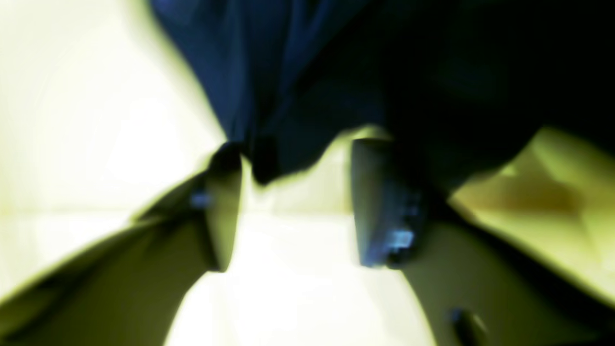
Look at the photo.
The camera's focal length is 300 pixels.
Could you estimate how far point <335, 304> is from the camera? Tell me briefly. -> Approximately 15.8 centimetres.
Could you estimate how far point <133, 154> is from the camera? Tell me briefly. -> Approximately 18.1 centimetres.
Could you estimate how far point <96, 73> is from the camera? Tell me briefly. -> Approximately 17.1 centimetres.
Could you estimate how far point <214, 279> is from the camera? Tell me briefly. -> Approximately 19.0 centimetres.
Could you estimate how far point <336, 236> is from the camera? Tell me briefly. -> Approximately 14.4 centimetres.
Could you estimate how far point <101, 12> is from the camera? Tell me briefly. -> Approximately 15.6 centimetres.
